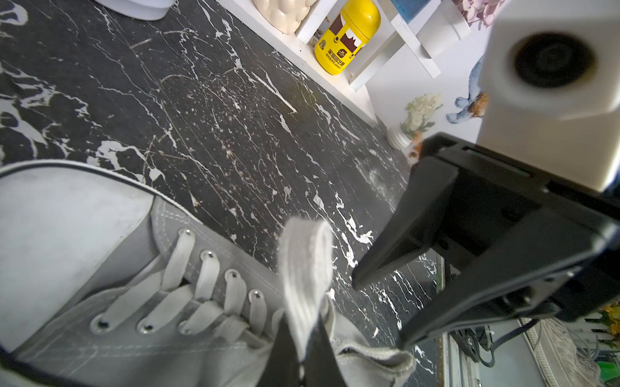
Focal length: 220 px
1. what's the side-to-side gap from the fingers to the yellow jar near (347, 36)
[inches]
Around 3.1in to the right.
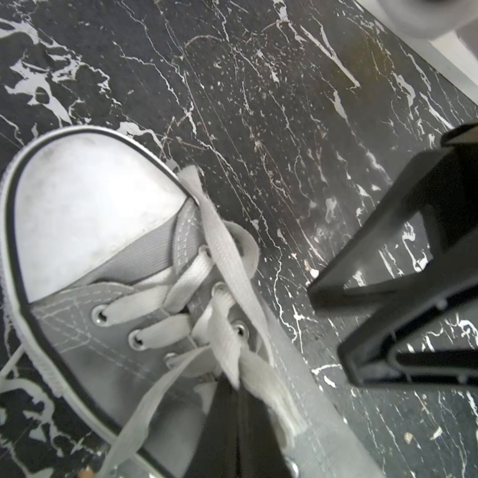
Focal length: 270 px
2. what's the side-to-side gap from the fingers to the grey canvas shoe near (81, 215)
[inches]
Around 2.4in to the left.
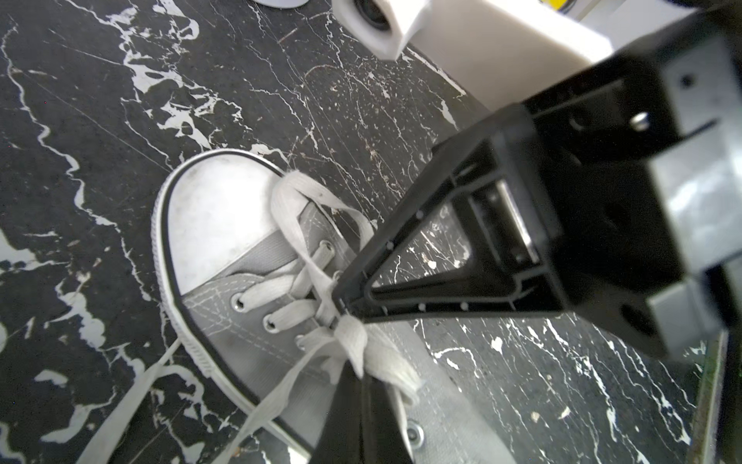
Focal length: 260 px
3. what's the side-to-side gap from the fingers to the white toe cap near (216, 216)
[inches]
Around 2.6in to the left.
